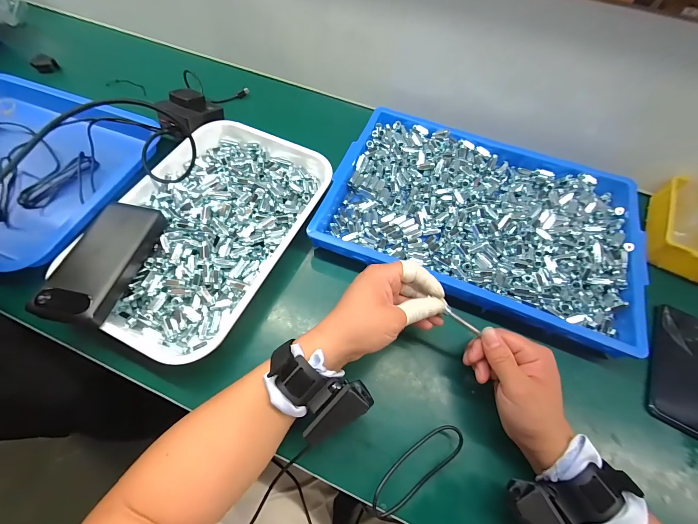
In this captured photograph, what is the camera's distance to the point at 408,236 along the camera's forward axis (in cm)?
45.0

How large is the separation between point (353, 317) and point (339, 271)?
0.152m

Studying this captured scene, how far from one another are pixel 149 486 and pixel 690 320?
27.75 inches

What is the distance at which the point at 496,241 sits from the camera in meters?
0.440

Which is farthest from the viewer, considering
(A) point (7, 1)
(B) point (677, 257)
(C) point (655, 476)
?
(A) point (7, 1)

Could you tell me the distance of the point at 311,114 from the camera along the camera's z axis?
0.639 meters

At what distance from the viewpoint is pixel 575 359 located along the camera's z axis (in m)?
0.376

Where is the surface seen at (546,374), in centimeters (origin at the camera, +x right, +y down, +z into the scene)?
(18.9, 10.7, 29.7)

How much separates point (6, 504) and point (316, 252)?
4.161 feet

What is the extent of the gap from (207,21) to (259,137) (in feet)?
1.274

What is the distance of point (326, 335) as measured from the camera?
0.958 ft

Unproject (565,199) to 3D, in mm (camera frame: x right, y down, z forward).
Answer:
(327, -94, 468)

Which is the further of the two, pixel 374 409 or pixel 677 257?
pixel 677 257

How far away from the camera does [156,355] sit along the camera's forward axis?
33.8 cm

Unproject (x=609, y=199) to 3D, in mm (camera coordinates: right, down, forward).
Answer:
(401, -97, 478)

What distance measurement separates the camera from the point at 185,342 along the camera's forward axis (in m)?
0.366

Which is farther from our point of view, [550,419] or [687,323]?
[687,323]

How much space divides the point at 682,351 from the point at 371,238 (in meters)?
0.513

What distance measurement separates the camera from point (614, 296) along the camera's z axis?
384mm

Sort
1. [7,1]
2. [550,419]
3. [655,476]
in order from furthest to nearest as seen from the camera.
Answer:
[7,1] > [655,476] > [550,419]

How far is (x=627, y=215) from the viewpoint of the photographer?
17.95 inches

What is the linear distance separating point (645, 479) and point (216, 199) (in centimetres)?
60.8

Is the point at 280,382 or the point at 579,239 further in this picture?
the point at 579,239
